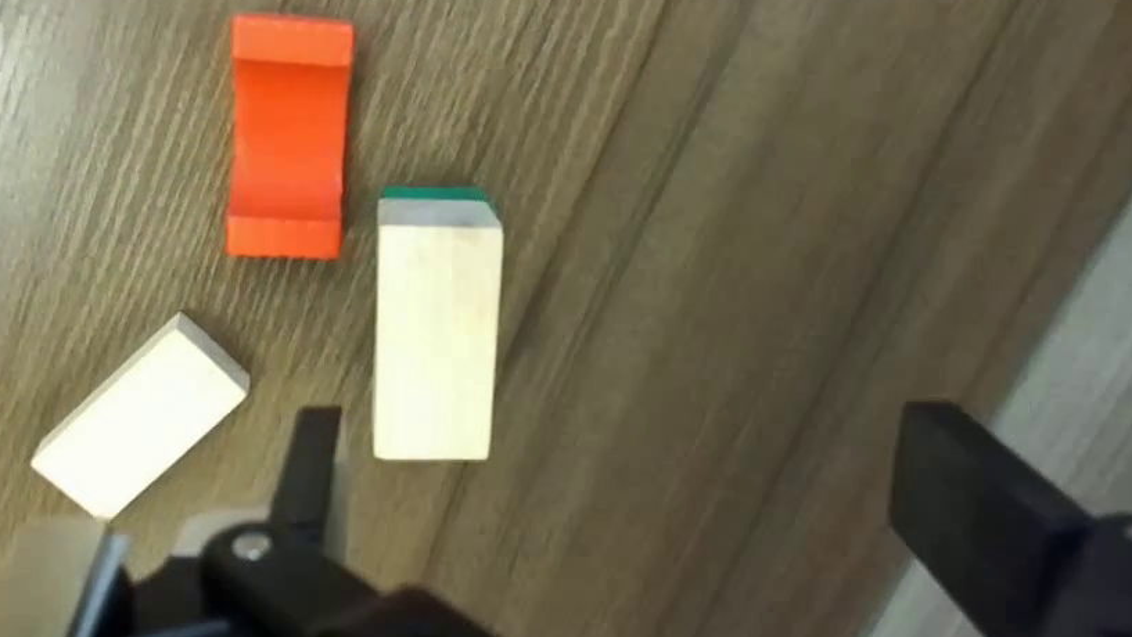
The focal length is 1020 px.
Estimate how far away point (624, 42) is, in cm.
28.8
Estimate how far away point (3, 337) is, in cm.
29.5
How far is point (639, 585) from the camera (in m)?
0.352
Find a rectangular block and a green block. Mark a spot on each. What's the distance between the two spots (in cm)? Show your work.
Rectangular block: pixel (437, 338), depth ≈ 25.7 cm
Green block: pixel (437, 193), depth ≈ 28.9 cm
Offset across the image ≈ 4.1 cm
Depth offset = 28.9 - 25.7 = 3.2 cm
Distance = √(offset across the image² + depth offset²) = √(4.1² + 3.2²) = 5.2 cm
